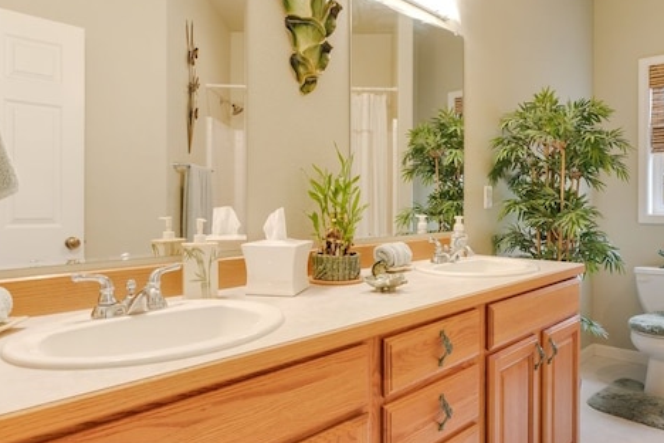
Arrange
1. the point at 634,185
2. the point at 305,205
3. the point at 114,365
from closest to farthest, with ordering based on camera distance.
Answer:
1. the point at 114,365
2. the point at 305,205
3. the point at 634,185

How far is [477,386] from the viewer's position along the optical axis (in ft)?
4.57

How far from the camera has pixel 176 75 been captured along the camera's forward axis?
53.3 inches

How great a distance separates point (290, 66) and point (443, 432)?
1204 mm

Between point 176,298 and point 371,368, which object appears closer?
point 371,368

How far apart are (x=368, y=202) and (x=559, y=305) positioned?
32.2 inches

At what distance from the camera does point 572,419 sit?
1.90 metres

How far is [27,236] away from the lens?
114cm

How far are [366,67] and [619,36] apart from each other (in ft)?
8.15

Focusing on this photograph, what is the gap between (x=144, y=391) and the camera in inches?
28.1

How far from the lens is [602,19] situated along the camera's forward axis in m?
3.35

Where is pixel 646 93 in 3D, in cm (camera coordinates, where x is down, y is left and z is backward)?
(-88, -217, -314)

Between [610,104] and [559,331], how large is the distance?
232 cm

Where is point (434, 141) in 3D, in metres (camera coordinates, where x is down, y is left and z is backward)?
(-0.37, -0.47, -2.17)

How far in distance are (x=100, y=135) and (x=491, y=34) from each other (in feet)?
6.61

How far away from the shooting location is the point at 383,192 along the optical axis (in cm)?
196

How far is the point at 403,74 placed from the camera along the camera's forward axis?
2023mm

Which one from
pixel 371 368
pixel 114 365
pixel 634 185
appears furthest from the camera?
pixel 634 185

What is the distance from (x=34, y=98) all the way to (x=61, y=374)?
0.68m

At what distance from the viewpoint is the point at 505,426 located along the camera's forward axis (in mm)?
1500

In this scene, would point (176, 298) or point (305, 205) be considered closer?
point (176, 298)

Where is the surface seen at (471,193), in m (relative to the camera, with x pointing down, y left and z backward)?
(-0.14, -0.70, -2.38)

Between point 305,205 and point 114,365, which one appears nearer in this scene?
point 114,365
